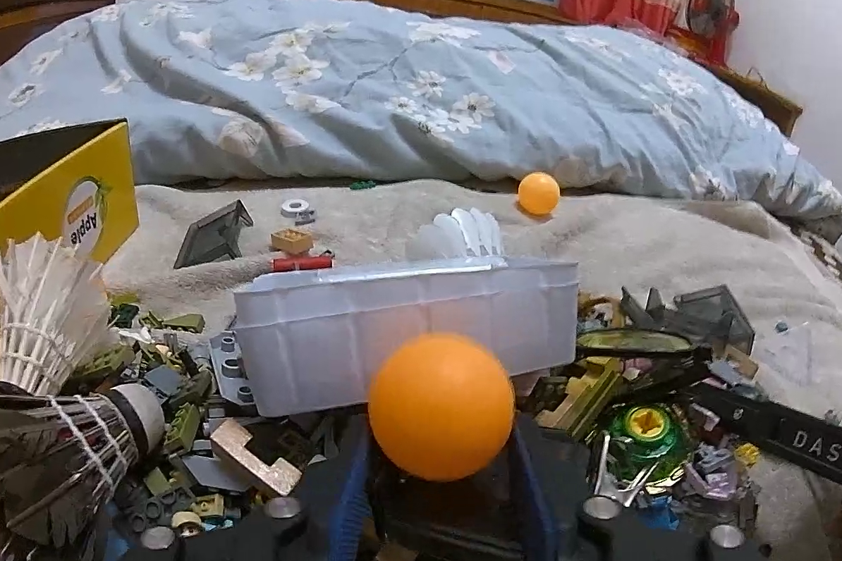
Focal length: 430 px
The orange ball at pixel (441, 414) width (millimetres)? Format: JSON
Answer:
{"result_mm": 35}
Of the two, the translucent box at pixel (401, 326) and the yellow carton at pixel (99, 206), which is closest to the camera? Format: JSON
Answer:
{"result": "translucent box"}
